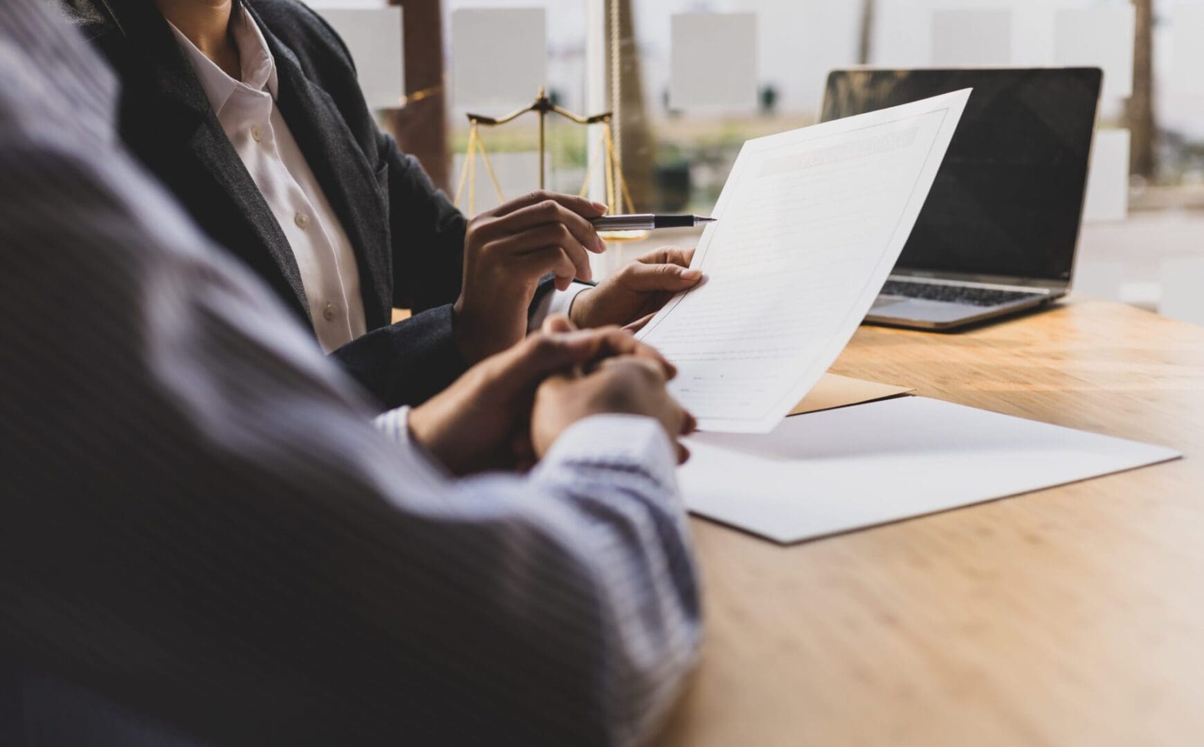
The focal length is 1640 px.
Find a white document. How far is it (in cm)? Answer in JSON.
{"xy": [888, 465], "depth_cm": 91.1}
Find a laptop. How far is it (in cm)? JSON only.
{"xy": [987, 190], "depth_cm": 139.5}
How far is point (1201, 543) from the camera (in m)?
0.830
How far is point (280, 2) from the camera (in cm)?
136.0
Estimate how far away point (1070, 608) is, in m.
0.778
